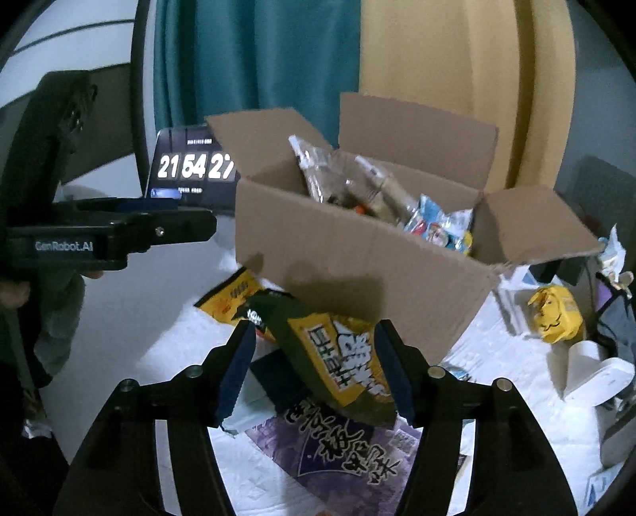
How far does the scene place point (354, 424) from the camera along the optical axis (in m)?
0.16

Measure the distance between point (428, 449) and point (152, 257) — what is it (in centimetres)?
40.4

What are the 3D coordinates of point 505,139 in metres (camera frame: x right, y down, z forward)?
(0.308, -0.195, 0.269)

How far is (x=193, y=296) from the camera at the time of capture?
274 millimetres

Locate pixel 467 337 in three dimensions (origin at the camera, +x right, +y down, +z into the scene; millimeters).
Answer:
(186, 95, 245)

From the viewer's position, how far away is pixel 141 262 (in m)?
0.31

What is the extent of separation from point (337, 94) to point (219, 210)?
318 mm

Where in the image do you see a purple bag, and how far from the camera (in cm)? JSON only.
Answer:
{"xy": [346, 448], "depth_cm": 14.5}

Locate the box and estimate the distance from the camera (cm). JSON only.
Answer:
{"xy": [357, 270], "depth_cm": 20.9}

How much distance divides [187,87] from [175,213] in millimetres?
561

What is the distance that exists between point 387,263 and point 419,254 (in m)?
0.03

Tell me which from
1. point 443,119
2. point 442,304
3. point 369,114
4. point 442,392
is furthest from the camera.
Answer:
point 369,114

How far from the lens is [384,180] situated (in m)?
0.29

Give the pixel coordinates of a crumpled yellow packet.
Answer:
(554, 313)

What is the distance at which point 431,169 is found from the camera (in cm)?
34.2

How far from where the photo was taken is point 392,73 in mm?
287

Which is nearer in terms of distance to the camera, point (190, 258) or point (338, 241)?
point (338, 241)

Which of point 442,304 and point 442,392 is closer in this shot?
point 442,392

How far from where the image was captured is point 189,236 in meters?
0.13

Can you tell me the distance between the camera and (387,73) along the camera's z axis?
293 mm
